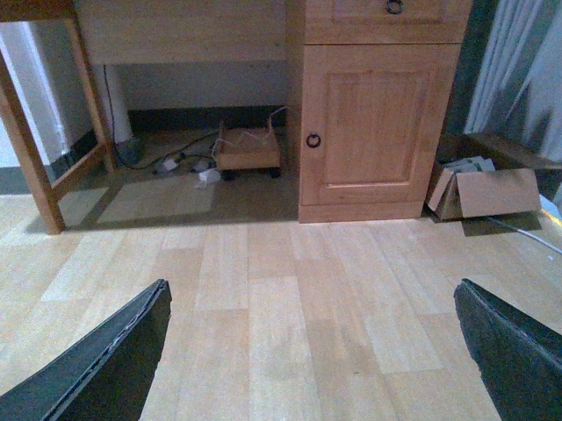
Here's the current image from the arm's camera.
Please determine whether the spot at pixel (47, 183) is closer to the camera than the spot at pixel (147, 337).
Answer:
no
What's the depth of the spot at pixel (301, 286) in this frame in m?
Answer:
roughly 0.877 m
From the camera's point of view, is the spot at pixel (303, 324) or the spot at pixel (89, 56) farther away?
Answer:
the spot at pixel (89, 56)
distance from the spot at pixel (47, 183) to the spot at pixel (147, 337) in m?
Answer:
roughly 1.160 m
